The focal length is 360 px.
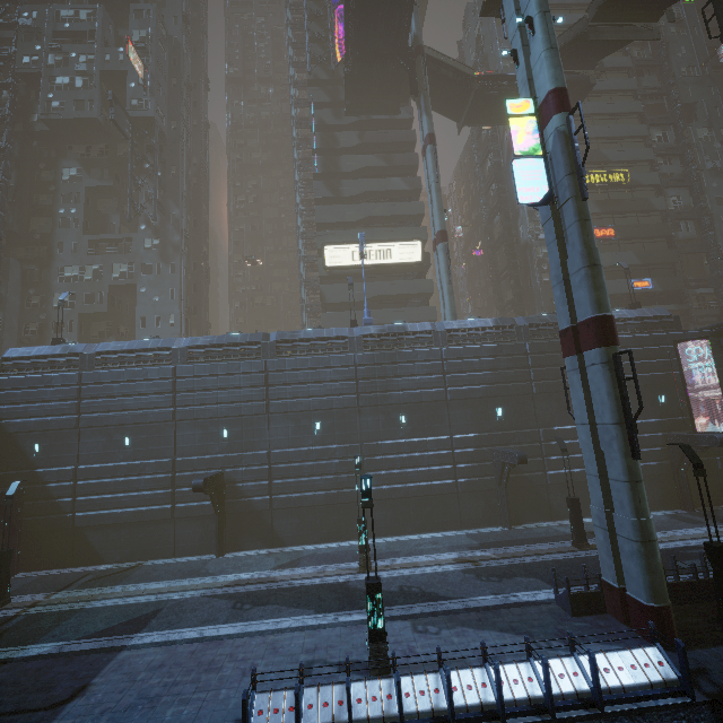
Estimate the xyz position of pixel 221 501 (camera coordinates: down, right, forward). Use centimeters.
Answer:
(852, -852, 2208)

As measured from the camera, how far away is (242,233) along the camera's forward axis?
67.4m

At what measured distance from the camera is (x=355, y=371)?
24531mm

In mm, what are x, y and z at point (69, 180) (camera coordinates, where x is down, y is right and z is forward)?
(-20689, -33322, 41250)

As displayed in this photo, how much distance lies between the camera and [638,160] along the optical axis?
39.7 m

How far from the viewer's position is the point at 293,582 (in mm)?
17297

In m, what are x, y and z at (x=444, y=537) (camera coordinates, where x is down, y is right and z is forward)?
(10.73, 5.07, 22.08)

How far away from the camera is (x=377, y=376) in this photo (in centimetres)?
2447

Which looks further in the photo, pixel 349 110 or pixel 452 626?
pixel 349 110

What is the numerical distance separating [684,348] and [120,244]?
178 ft

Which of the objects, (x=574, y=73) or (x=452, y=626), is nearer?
(x=452, y=626)

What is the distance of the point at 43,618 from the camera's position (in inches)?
615

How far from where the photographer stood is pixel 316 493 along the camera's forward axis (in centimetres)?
2305

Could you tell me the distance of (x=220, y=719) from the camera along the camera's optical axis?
9352mm

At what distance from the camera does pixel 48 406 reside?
76.0 ft

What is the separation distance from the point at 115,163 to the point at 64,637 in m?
47.1

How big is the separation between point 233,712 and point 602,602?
1237 cm

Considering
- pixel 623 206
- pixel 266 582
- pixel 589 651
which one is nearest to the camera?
pixel 589 651

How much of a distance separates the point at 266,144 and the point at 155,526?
2831 inches

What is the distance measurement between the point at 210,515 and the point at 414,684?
56.6ft

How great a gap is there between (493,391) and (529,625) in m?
14.5

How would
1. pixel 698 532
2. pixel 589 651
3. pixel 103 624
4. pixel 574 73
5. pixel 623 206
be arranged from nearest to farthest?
pixel 589 651
pixel 103 624
pixel 698 532
pixel 574 73
pixel 623 206
